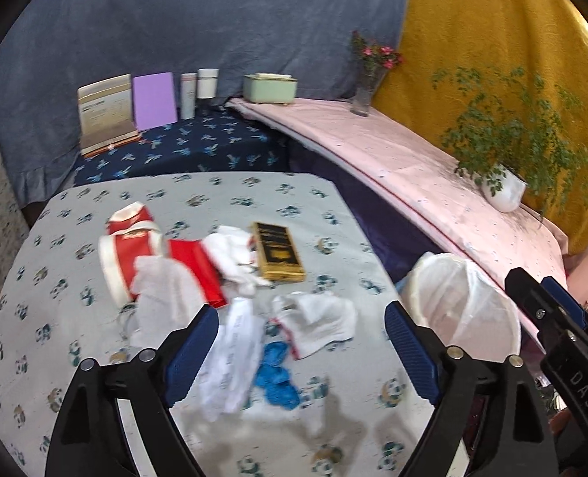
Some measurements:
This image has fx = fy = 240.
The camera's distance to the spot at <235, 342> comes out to 20.4 cm.
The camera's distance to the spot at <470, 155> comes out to 54.2 cm.
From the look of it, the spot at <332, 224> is 40.2 cm from the camera.
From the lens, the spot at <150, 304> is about 22.8 cm away.
